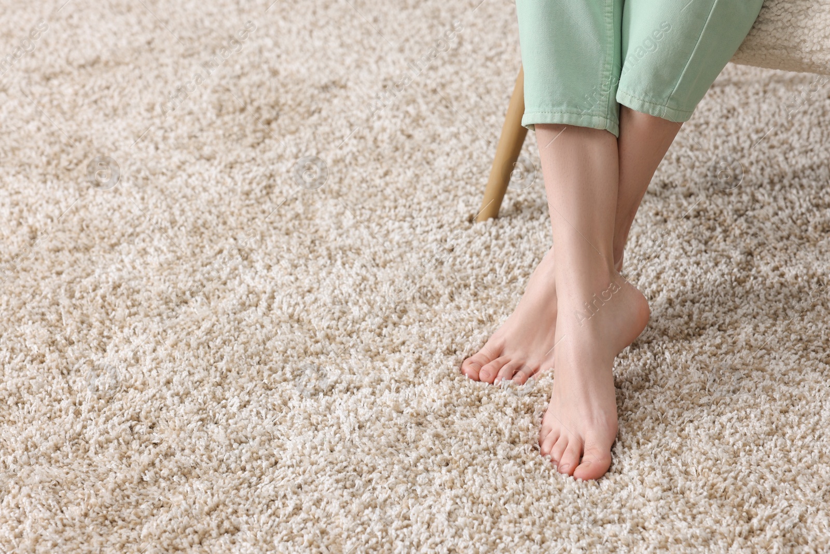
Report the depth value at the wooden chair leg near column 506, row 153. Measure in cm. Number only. 114.0
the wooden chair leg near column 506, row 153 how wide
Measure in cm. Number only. 2.9
